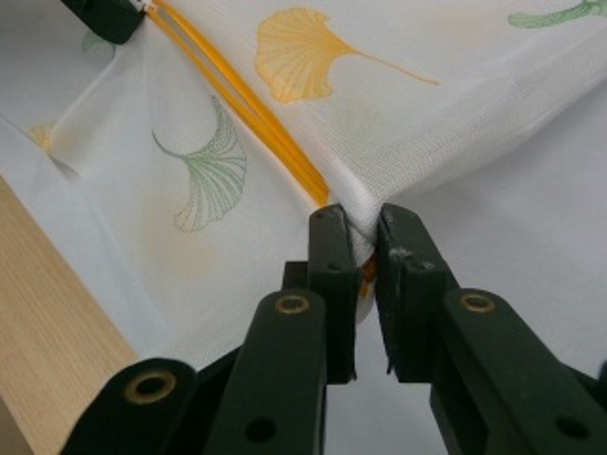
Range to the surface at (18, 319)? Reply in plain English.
It's roughly 225 mm from the lens.
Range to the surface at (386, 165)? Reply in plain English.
It's roughly 115 mm from the lens.
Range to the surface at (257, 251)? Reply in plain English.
It's roughly 177 mm from the lens.
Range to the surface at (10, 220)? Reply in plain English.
It's roughly 244 mm from the lens.
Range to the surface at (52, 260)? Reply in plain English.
It's roughly 230 mm from the lens.
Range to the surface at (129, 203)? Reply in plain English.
It's roughly 210 mm from the lens.
